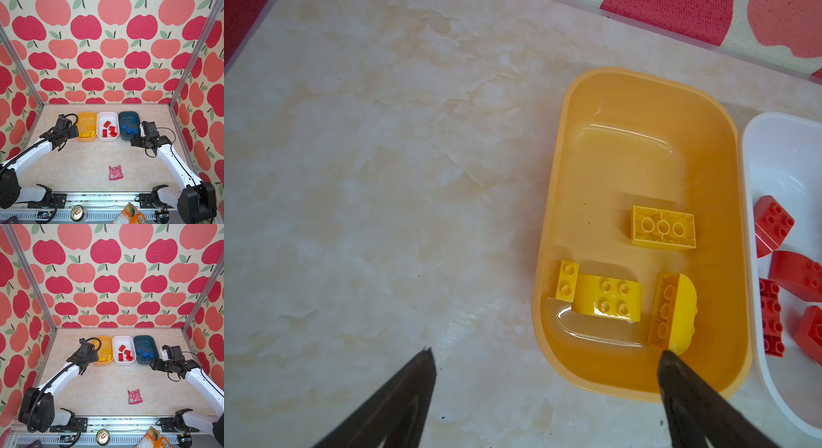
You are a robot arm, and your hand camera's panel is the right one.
Question: Relative to the hand, does the yellow bin at (639, 116) fall on the left or right?
Answer: Right

Question: What vertical offset, in the gripper frame, lies between the yellow bin at (639, 116) and the gripper's approach axis?
Answer: Up by 5.9 cm

Question: What is the distance between the camera and the yellow bin at (639, 116)?
Answer: About 26.5 cm

